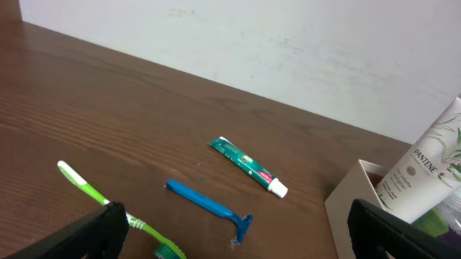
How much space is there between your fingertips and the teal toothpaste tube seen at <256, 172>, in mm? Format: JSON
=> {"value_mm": 251}
